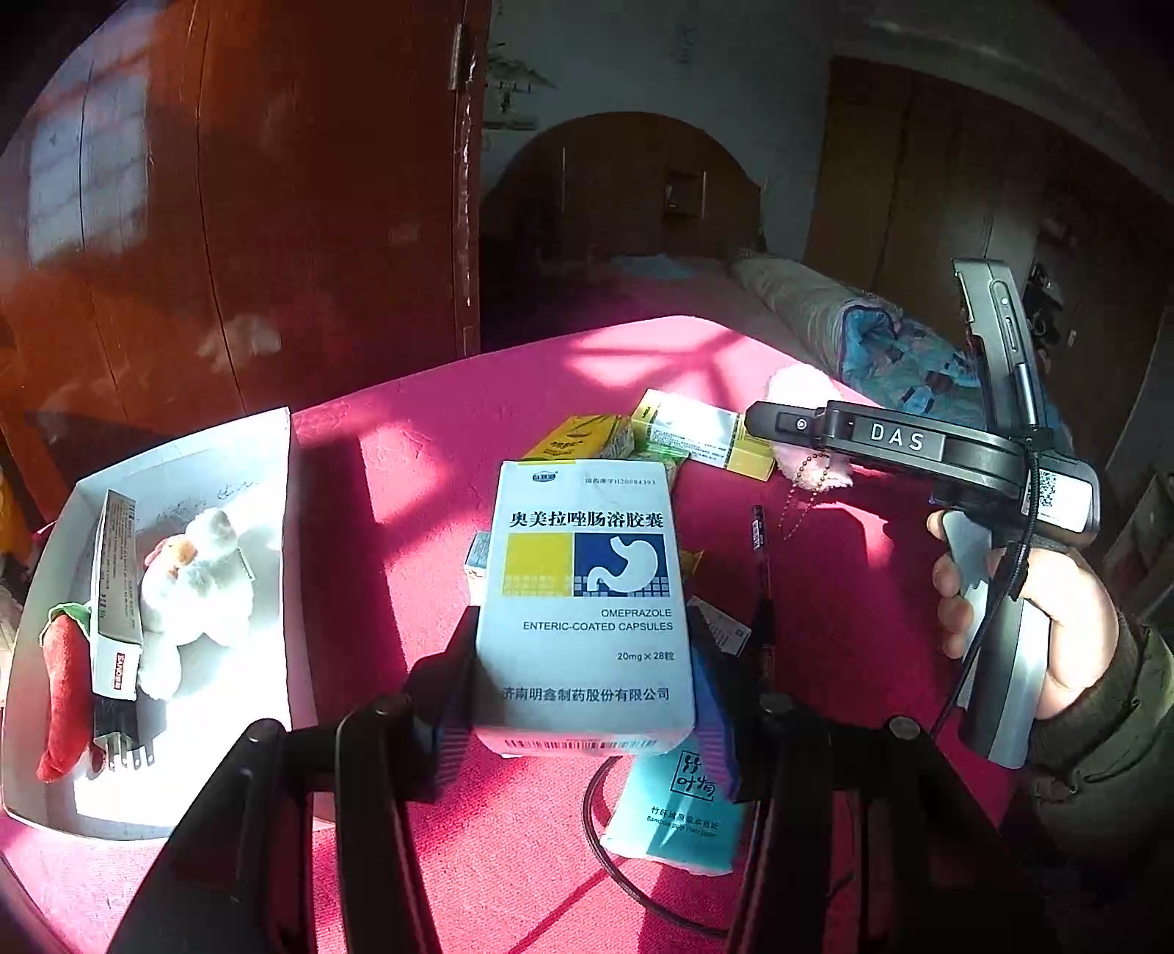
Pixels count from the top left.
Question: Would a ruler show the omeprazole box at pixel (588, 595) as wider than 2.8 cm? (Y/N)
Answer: Y

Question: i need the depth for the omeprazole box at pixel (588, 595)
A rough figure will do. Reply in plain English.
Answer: The omeprazole box at pixel (588, 595) is at a depth of 11 cm.

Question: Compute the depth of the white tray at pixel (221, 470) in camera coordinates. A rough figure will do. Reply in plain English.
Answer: Seen from the camera, the white tray at pixel (221, 470) lies at a depth of 29 cm.

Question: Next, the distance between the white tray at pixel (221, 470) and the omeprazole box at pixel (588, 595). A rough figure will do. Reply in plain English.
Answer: The direct distance between the white tray at pixel (221, 470) and the omeprazole box at pixel (588, 595) works out to 35 cm.

